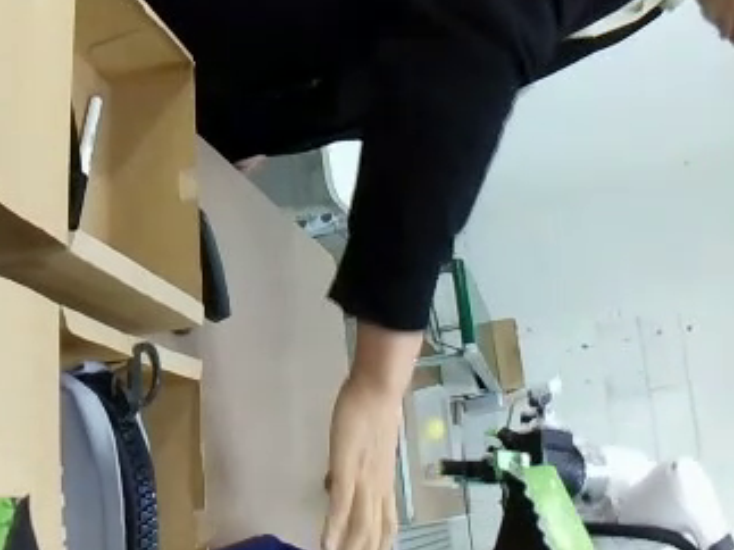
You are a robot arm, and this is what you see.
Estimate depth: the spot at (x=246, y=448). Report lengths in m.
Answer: 0.852 metres from the camera.
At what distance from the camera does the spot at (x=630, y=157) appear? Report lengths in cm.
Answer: It's 346.7 centimetres away.
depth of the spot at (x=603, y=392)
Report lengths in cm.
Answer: I'd estimate 325.5 centimetres.
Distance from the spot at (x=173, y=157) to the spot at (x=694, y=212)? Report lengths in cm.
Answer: Close to 321.1 centimetres.
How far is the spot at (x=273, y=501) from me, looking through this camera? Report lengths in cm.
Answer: 90.1 centimetres, roughly.
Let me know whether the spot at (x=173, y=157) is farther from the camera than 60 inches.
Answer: No.
